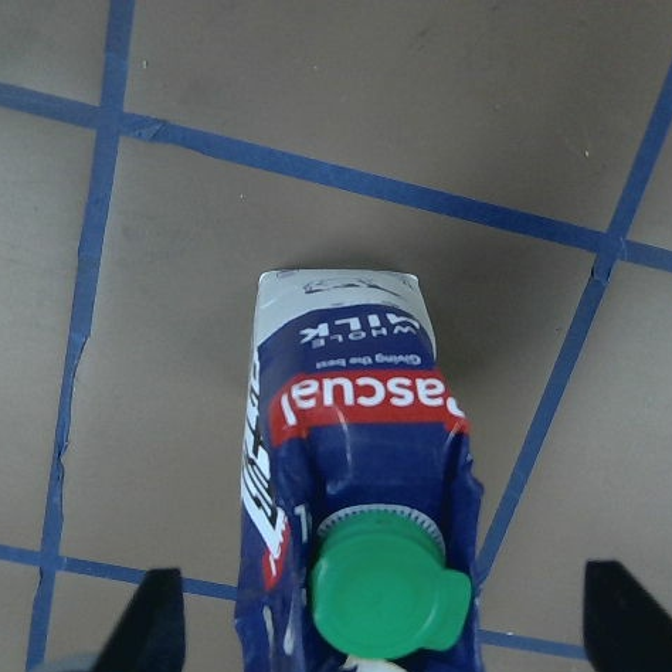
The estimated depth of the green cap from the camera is 14.0 cm.
